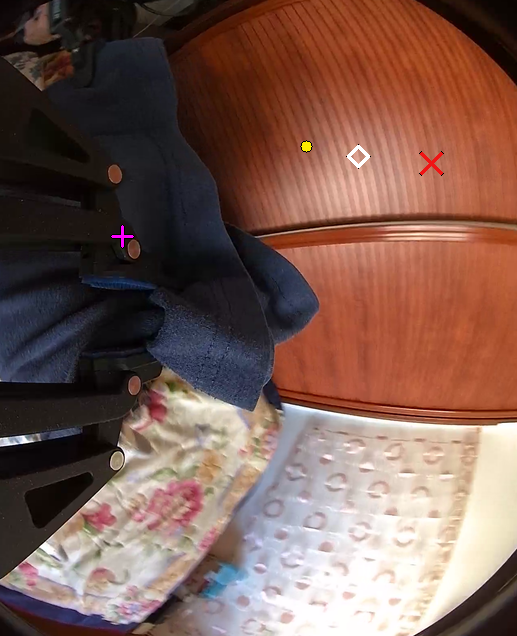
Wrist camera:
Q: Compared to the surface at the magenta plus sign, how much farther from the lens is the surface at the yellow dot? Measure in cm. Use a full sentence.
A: The depth of the surface at the yellow dot exceeds that of the surface at the magenta plus sign by 35.1 cm.
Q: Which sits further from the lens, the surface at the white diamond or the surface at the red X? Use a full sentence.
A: Comparing how far the surface at the red X and the surface at the white diamond are from the camera, the farther is the surface at the white diamond.
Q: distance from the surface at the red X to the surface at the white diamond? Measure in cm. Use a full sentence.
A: The estimated distance from the surface at the white diamond to the surface at the red X is 14.3 cm.
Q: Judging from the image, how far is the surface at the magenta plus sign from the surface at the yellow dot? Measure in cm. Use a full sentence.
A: The real-world distance between the surface at the magenta plus sign and the surface at the yellow dot is approximately 48.9 cm.
